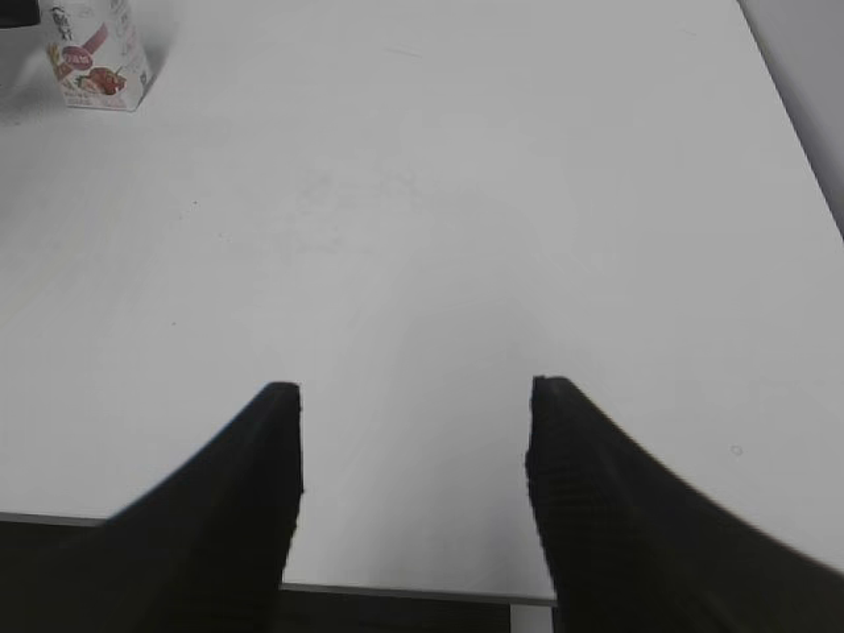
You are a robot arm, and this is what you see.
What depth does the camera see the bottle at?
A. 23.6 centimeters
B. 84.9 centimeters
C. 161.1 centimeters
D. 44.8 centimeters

D

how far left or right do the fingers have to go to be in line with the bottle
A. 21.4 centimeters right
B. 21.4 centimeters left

B

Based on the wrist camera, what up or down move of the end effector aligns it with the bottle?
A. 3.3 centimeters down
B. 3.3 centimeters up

B

